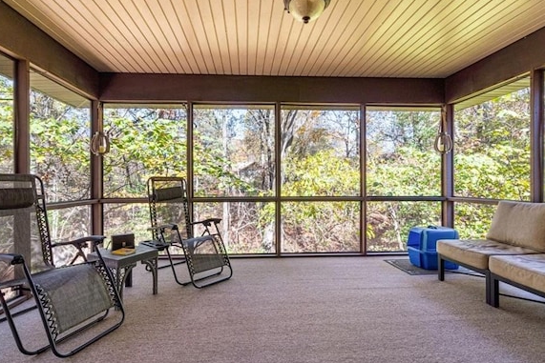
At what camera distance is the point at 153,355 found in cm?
193

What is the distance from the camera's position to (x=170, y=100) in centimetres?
439

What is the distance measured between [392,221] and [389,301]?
85.9 inches

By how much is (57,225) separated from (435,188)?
17.6ft

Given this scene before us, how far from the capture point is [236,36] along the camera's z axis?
127 inches

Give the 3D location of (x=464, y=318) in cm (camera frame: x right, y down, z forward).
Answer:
(158, 113, 249)

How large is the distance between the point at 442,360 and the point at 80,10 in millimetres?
3973

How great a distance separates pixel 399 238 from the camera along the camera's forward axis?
15.8 feet

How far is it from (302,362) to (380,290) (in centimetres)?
158

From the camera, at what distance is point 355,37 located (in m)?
3.31

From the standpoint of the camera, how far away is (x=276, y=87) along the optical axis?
14.8 ft

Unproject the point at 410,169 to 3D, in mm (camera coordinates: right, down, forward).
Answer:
(2205, -198, 4819)

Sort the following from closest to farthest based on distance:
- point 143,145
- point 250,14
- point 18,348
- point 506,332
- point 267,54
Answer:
point 18,348
point 506,332
point 250,14
point 267,54
point 143,145

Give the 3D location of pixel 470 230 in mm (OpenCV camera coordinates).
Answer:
(2922, 722, 4497)

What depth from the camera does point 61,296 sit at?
1.98 metres

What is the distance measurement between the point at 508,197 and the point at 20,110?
5601mm

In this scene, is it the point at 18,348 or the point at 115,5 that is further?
the point at 115,5

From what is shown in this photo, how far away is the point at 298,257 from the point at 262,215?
2.77 feet

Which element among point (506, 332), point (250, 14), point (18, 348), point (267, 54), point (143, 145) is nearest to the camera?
point (18, 348)

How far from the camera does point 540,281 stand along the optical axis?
227 cm

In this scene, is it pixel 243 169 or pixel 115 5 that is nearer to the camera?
pixel 115 5

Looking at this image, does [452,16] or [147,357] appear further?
[452,16]

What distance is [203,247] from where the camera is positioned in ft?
11.7
